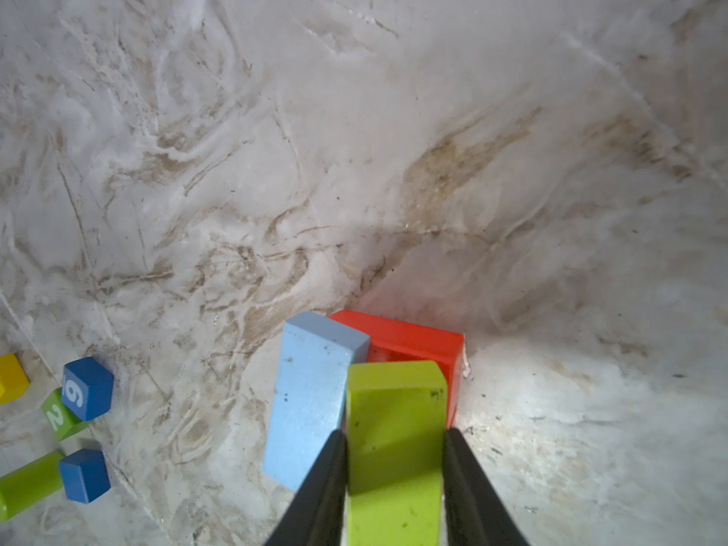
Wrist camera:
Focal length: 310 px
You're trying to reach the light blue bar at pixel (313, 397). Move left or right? Going by the photo, left.
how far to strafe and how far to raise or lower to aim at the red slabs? Translate 0.008 metres right and 0.011 metres up.
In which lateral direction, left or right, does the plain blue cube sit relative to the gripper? From what I can see, left.
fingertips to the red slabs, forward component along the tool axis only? Still 0.033 metres.
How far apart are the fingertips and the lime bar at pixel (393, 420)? My estimate: 0.016 metres.
